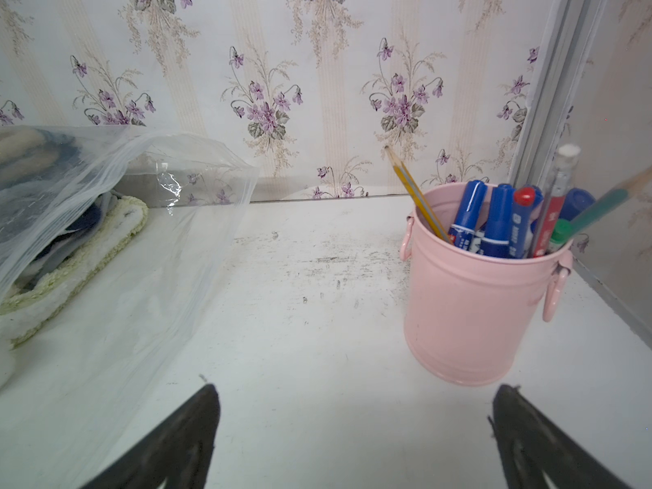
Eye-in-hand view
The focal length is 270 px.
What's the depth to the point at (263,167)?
50.3 centimeters

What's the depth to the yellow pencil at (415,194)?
18.4 centimeters

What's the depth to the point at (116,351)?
26.2 centimeters

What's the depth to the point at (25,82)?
45.1 centimeters

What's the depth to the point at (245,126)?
46.7 centimeters

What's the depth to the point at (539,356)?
21.3 centimeters

